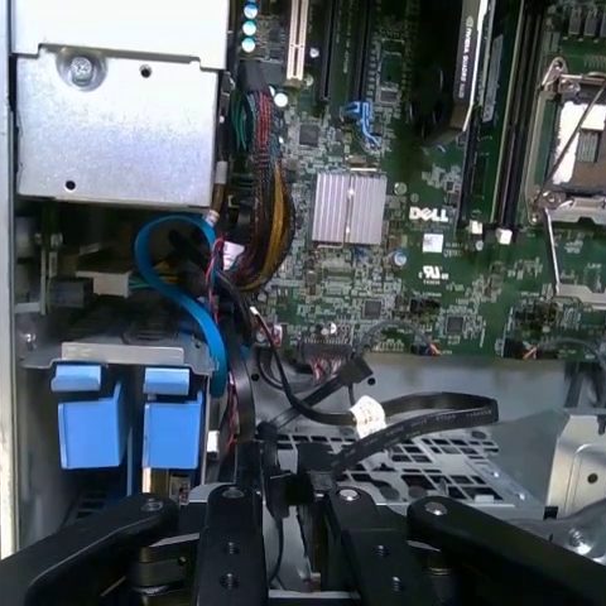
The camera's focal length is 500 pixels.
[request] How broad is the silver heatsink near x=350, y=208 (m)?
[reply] 0.043 meters.
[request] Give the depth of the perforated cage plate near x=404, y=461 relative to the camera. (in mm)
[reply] 311 millimeters.
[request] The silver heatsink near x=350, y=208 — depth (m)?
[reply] 0.306 meters.
